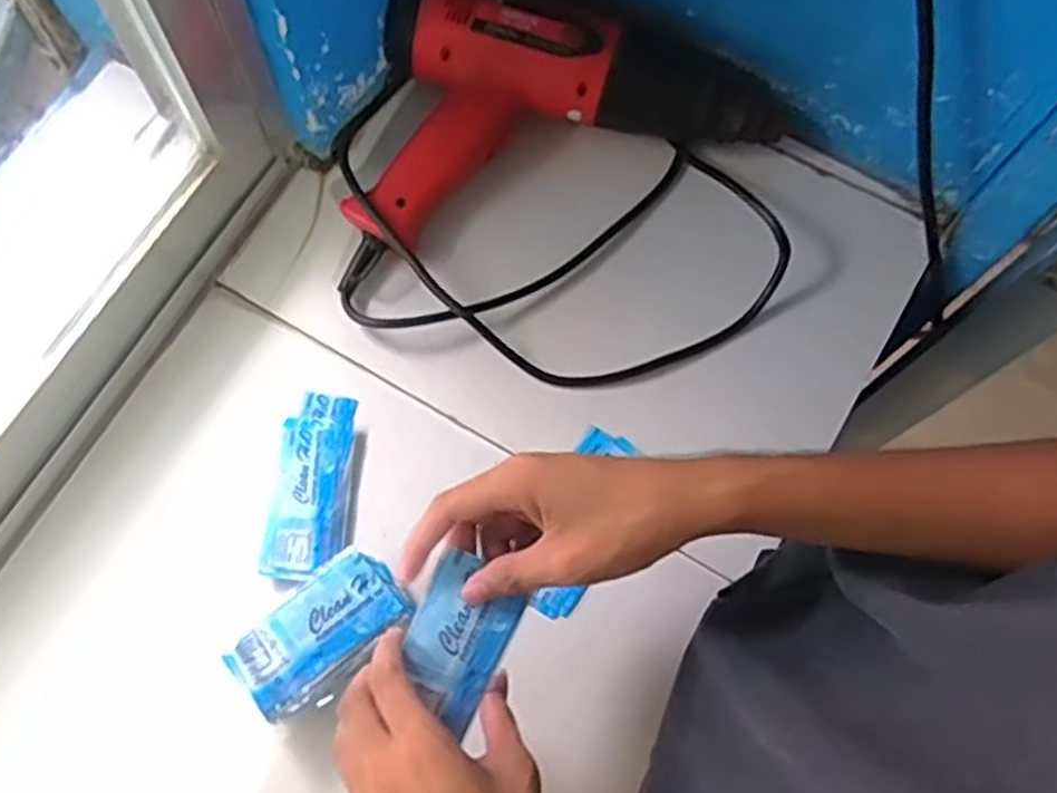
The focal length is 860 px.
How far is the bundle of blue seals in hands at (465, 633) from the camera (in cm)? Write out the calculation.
Endpoints: (454, 548), (459, 740)
True size ≈ 9.8 cm
Size in the image = √((459 - 454)² + (740 - 548)²) = 192 px
Distance = focal length · true size / size in the image = 860 · 9.8 / 192 = 43.9 cm
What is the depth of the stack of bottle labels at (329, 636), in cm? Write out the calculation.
Endpoints: (250, 697), (393, 575)
True size ≈ 11.4 cm
Size in the image = √((393 - 250)² + (697 - 575)²) = 188 px
Distance = focal length · true size / size in the image = 860 · 11.4 / 188 = 52.1 cm
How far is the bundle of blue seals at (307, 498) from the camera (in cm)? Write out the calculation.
Endpoints: (331, 395), (297, 583)
True size ≈ 12.5 cm
Size in the image = √((331 - 297)² + (583 - 395)²) = 191 px
Distance = focal length · true size / size in the image = 860 · 12.5 / 191 = 56.3 cm
